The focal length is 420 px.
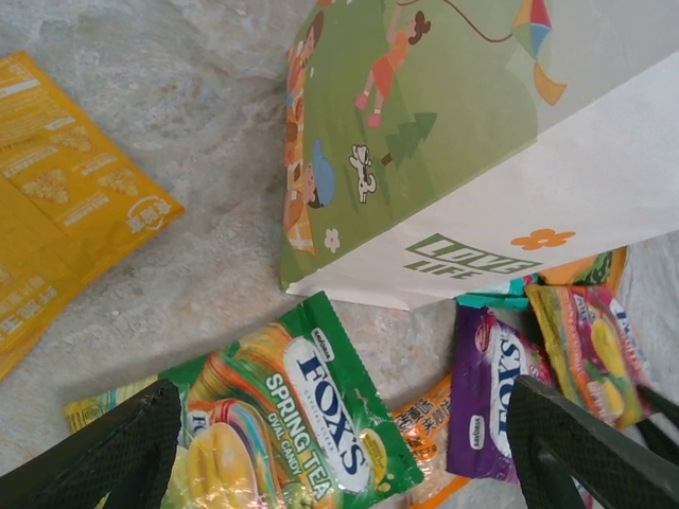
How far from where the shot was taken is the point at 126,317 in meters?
0.237

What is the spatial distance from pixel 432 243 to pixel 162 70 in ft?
0.758

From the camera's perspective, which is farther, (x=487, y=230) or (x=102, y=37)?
(x=102, y=37)

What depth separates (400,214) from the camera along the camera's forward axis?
0.582ft

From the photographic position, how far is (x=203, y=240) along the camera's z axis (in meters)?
0.272

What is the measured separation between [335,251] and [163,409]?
146 millimetres

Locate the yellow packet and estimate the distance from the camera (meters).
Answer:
(64, 211), 0.210 meters

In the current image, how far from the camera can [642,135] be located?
0.387 feet

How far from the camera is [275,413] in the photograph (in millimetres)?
232

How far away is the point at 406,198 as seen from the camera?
0.566ft

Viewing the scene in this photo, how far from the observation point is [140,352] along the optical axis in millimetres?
235

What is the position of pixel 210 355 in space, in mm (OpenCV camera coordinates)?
(-73, 57, 239)

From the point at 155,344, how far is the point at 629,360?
39.8cm

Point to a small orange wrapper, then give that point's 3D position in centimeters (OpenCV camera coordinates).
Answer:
[424, 424], at (6.0, 11.7, 28.8)

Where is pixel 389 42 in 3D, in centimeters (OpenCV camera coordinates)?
(2.2, -8.9, 17.3)

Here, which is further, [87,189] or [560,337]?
[560,337]

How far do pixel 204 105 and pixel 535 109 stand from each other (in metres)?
0.246

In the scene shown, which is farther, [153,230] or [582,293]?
[582,293]

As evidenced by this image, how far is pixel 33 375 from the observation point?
0.685 ft

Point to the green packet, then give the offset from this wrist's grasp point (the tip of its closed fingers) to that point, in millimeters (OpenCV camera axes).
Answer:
(307,414), offset (-20, 59, 147)
